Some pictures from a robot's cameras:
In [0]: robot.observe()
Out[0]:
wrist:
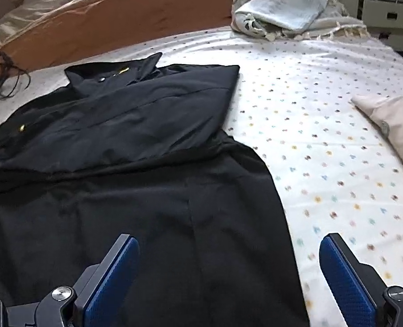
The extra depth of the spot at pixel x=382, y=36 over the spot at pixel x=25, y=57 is 0.387 meters.
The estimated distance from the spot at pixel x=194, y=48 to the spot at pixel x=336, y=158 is 0.433 meters.
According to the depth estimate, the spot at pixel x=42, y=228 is 0.297 meters from the camera.
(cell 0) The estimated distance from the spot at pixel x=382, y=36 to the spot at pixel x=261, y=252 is 1.441 meters.
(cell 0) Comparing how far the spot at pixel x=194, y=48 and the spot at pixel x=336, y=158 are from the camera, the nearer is the spot at pixel x=336, y=158.
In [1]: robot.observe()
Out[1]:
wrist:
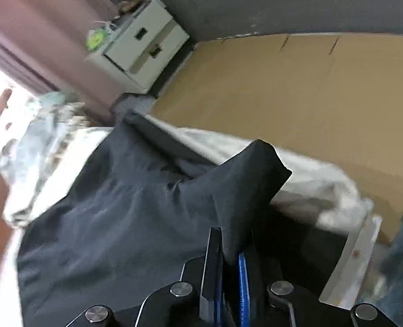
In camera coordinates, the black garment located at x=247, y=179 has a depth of 0.129 meters.
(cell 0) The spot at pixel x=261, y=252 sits 0.228 meters from the camera.
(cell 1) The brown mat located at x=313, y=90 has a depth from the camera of 0.808 meters.
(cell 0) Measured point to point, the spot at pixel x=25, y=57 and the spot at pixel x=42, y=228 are 0.687 meters apart.
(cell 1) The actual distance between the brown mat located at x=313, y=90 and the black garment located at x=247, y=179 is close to 0.796 meters.
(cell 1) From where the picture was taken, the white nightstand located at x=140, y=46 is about 1.262 meters away.
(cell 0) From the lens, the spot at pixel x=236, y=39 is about 0.605 meters away.
